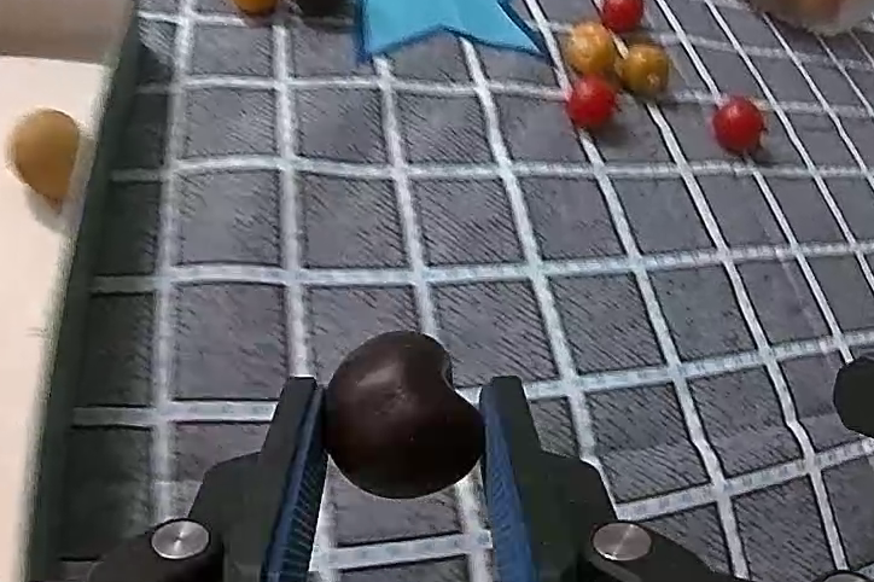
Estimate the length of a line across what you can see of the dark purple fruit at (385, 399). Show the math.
Actual size ≈ 2.7 cm
Edge pixels: (357, 348), (436, 491)
Size in the image = √((436 - 357)² + (491 - 348)²) = 163 px
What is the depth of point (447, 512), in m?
0.18
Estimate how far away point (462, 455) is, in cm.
11.4
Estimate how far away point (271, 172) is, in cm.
24.3
